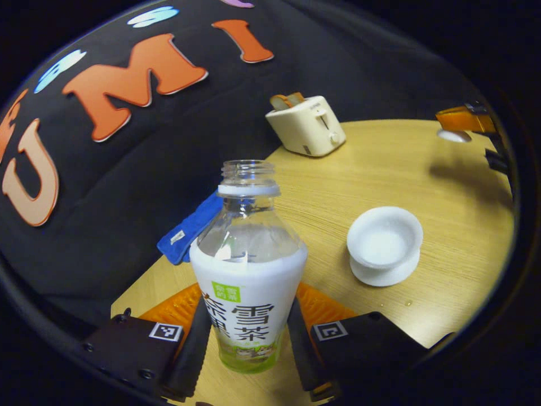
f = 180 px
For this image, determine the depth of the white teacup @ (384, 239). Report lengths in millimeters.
about 174 mm
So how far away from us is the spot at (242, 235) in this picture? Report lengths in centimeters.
about 7.6 cm
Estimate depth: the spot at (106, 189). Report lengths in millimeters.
about 314 mm
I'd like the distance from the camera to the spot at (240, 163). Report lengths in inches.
about 3.2 in
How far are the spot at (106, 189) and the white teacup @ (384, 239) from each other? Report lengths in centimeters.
about 56.9 cm
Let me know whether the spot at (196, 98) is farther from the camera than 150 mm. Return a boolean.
true
